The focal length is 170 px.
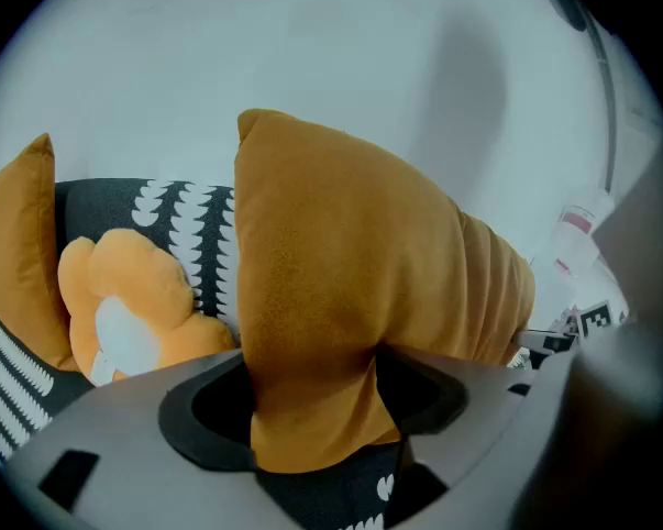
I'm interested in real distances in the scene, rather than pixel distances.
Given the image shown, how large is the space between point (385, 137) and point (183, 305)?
0.332m

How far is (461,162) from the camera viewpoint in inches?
9.00

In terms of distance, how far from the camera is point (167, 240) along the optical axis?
146 mm

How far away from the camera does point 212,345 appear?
157 mm

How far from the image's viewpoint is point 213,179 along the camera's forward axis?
0.175 m

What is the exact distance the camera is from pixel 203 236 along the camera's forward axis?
0.161 m

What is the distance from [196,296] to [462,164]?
1.541ft

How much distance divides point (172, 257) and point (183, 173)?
11.7 cm

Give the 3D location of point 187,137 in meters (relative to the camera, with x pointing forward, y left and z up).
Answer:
(0.137, 0.180, 0.164)

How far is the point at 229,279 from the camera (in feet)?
0.603

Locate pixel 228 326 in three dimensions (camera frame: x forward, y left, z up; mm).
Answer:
(203, 145, -87)

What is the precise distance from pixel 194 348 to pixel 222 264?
0.105 meters

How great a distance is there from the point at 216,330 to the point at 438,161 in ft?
1.332

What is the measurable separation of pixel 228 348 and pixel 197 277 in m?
0.097

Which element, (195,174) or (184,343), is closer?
(184,343)

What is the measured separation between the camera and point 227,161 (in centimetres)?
16.8

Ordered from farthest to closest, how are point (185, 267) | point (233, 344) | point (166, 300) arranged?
1. point (233, 344)
2. point (185, 267)
3. point (166, 300)

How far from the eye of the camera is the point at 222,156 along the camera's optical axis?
164 millimetres

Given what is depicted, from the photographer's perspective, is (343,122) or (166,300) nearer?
(166,300)

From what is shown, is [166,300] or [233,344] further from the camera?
[233,344]

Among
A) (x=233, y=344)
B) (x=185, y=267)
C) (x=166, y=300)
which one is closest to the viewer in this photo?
(x=166, y=300)

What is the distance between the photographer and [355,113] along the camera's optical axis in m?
0.170

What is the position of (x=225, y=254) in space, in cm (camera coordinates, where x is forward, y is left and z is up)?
(17.5, 12.4, 1.3)
